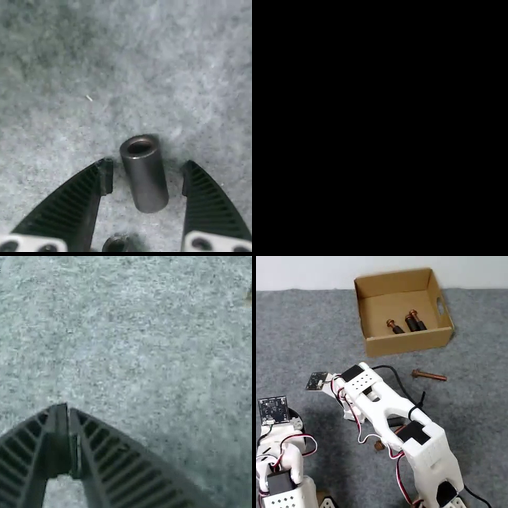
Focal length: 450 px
Is the spot at <168, 428> less than 30 centimeters out from the lens? (Y/N)
Y

From the camera's point of view, which is nearer: the spot at <195, 372> or the spot at <47, 276>?
The spot at <195, 372> is closer.

How far is the spot at <221, 424> from where the picture was taken? Roughly is fine.
The camera is 20 centimeters from the spot at <221, 424>.

Which of the spot at <54, 456> and the spot at <223, 359> is the camera farther from?
The spot at <223, 359>, by depth.

From the camera, how far is the spot at <179, 272>? Roughly is fine.
Approximately 24 centimeters.

Please determine how far apart the spot at <223, 359> and the spot at <221, 424> are. Roughly is fine.
Somewhere around 3 centimeters.

Checking: how far is the spot at <195, 372> from the spot at <54, 456>? Roughly is fine.
11 centimeters

